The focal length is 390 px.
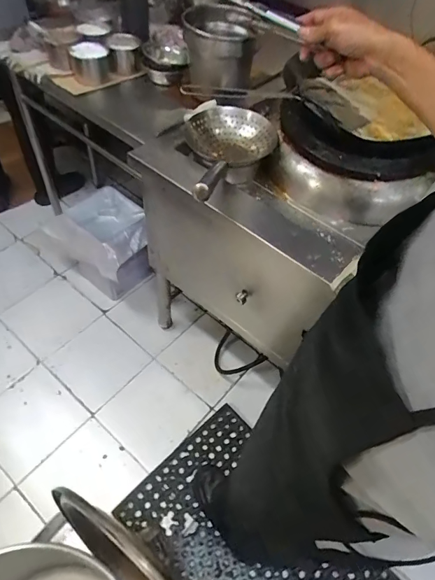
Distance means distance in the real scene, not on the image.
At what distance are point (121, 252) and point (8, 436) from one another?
0.709 meters

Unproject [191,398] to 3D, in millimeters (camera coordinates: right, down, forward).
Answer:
(-92, 391, 1414)

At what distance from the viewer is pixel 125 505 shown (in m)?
1.193

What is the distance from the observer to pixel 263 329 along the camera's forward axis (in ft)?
3.624

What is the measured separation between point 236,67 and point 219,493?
1250mm

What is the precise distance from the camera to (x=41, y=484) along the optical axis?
4.020ft

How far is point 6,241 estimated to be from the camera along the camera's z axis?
69.63 inches

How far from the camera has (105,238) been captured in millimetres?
1369

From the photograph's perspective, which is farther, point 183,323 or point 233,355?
point 183,323

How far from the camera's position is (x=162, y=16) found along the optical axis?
4.419ft

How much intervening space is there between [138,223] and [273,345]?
2.255 feet

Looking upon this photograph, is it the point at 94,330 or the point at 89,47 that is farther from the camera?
the point at 94,330

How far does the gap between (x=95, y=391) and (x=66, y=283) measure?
1.608 ft

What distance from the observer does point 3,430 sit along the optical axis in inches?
51.69

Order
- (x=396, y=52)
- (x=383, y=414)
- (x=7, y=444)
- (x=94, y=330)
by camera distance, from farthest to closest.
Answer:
1. (x=94, y=330)
2. (x=7, y=444)
3. (x=396, y=52)
4. (x=383, y=414)

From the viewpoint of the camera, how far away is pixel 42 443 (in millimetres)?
1304

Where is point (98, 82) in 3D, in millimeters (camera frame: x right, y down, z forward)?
(-349, -607, 1140)

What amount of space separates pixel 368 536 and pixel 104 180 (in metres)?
1.985

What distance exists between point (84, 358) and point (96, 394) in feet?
0.521

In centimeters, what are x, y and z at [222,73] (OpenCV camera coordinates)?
(1.3, -60.7, 108.7)

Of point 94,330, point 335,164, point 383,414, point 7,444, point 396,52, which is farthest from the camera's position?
point 94,330

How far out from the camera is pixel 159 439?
1324mm

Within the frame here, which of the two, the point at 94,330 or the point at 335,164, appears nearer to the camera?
the point at 335,164
